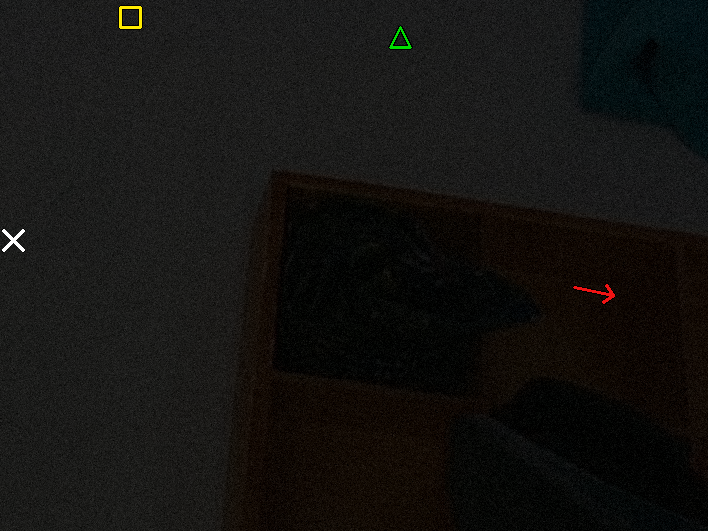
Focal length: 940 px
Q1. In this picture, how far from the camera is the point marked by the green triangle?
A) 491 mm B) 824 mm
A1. A

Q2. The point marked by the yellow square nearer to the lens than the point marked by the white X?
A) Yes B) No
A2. B

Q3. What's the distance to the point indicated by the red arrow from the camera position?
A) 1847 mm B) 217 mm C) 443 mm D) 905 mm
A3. C

